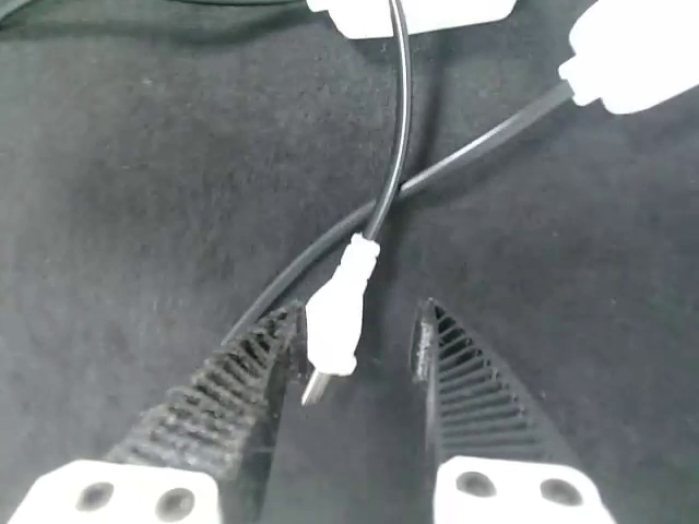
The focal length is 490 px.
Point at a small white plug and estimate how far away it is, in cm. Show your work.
Location: (335, 306)
Edge pixels: (323, 372), (350, 241)
Apparent span = √((350 - 323)² + (372 - 241)²) = 134 px
Real span ≈ 3.9 cm
Distance from the camera = focal length × real span / apparent span = 490 × 3.9 / 134 = 14.3 cm
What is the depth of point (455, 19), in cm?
13.9
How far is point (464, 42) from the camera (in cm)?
14.2
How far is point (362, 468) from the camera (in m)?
0.17
